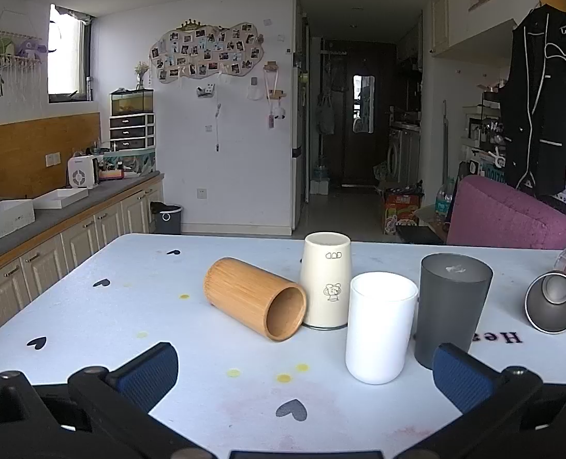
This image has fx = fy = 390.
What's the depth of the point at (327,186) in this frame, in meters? 4.23 metres
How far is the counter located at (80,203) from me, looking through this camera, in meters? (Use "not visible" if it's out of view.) 1.95 metres
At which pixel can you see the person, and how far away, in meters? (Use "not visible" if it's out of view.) not visible
